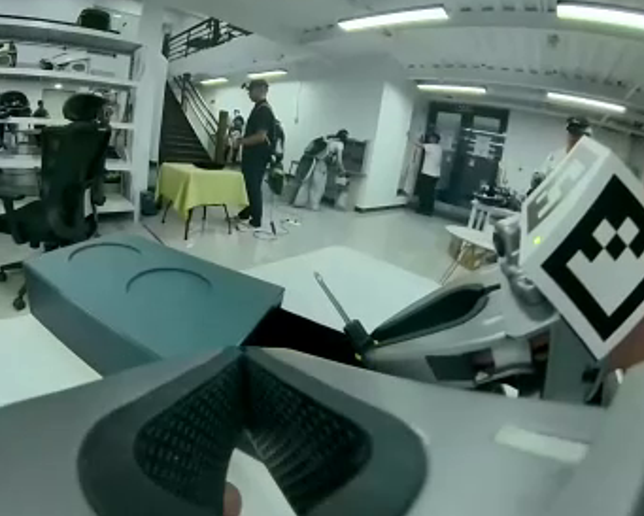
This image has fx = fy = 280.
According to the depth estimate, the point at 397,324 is 23.1 cm from the camera.
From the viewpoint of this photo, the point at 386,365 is 18.8 cm away.
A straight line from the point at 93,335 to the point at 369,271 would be 49.3 cm long.
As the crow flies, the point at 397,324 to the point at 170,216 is 322.9 cm.
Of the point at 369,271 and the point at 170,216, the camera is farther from the point at 170,216.
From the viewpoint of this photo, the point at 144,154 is 256.5 cm away.
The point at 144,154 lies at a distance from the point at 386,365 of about 330.0 cm.
